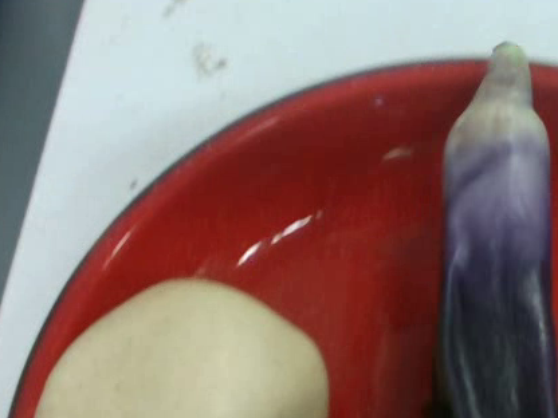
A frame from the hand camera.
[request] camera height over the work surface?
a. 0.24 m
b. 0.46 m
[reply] a
